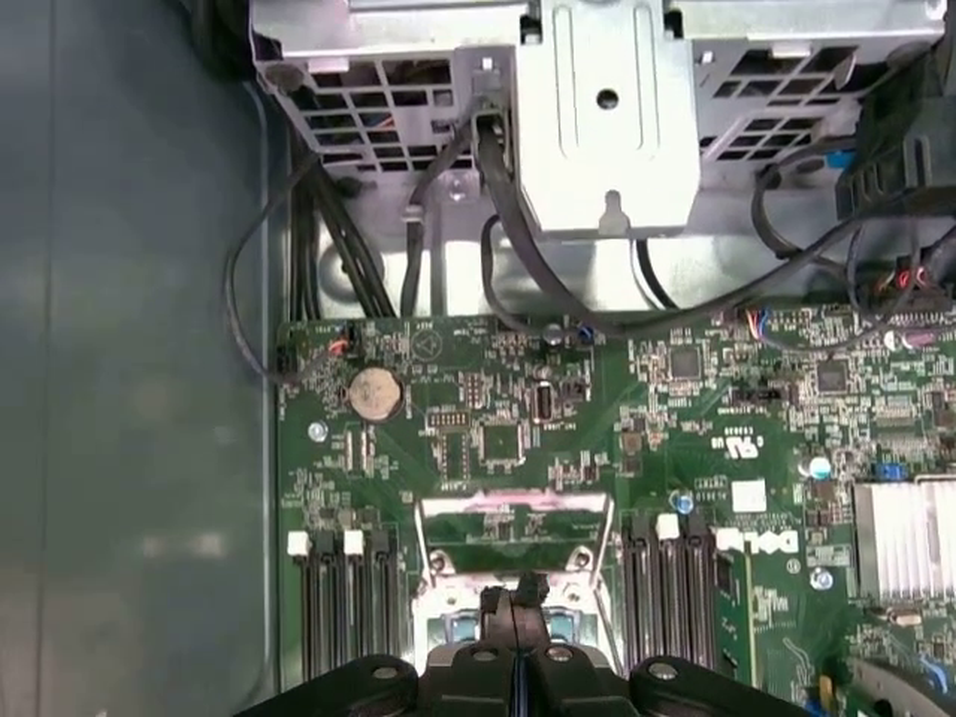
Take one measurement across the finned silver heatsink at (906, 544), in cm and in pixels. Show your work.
Real size ≈ 4.3 cm
Edge pixels: (904, 484), (909, 597)
Size in pixels = √((909 − 904)² + (597 − 484)²) = 113 px
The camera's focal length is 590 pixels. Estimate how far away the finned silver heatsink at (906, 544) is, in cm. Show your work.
Distance from the camera = focal length × real size / size in pixels = 590 × 4.3 / 113 = 22.5 cm
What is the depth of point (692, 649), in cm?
22.6
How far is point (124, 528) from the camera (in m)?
0.140
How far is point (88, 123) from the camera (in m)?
0.133
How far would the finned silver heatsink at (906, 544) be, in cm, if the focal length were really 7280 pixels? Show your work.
Distance from the camera = focal length × real size / size in pixels = 7280 × 4.3 / 113 = 277.0 cm
